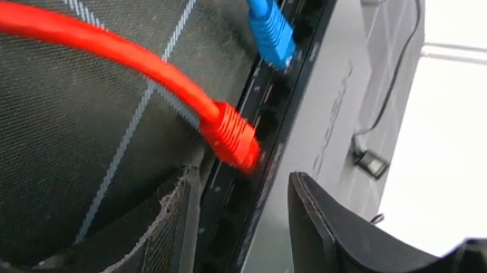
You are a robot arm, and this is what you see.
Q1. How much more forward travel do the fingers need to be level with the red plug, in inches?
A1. 0.4 inches

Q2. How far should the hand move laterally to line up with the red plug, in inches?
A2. 0.1 inches to the left

